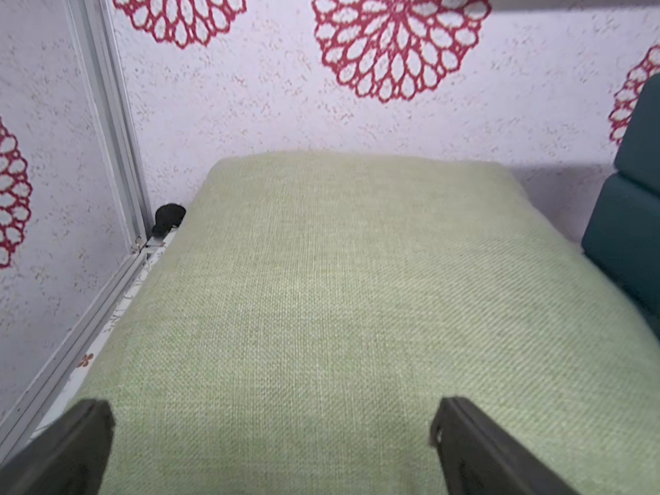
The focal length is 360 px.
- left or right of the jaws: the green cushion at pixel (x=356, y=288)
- I'm going with right.
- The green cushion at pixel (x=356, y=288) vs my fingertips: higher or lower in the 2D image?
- The green cushion at pixel (x=356, y=288) is higher in the 2D image.
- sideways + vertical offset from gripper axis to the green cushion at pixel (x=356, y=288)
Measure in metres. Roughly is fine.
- You'd move 0.04 metres right and 0.04 metres down.
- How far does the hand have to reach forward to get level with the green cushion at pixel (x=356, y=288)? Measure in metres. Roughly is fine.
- Around 0.11 metres to go.
